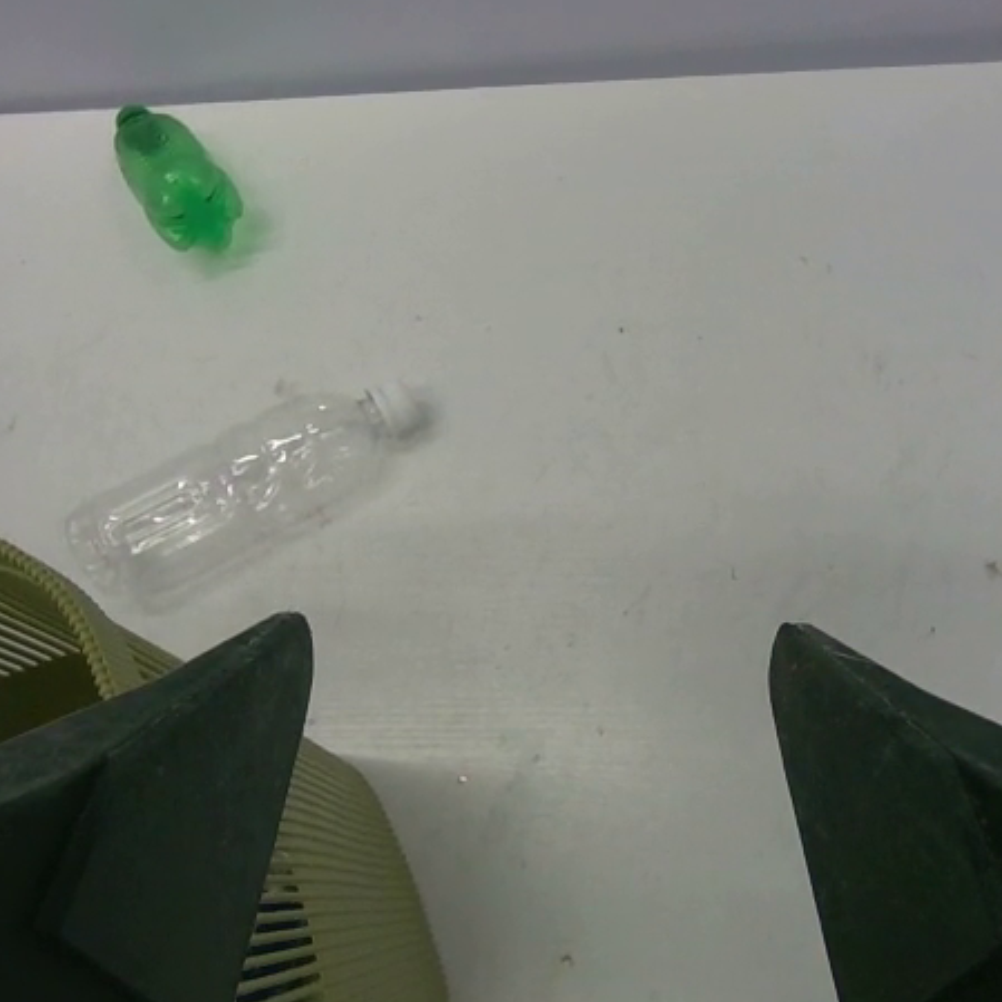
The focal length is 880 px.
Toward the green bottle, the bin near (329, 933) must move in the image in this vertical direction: up.
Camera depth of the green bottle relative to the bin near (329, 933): farther.
